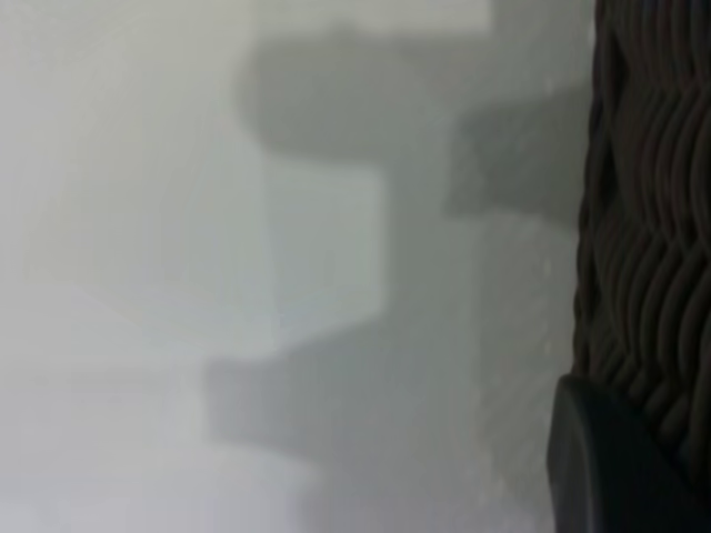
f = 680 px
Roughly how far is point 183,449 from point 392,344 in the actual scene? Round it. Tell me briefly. 7 cm or so.
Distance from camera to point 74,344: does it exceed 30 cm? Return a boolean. false
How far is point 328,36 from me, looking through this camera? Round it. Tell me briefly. 17 cm.
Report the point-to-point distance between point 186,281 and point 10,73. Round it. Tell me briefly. Roughly 7 cm in a straight line.
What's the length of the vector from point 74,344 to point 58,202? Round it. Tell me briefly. It's about 4 cm.
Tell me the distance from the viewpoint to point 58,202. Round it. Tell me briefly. Somewhere near 18 cm.
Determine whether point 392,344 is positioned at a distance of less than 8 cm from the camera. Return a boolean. false
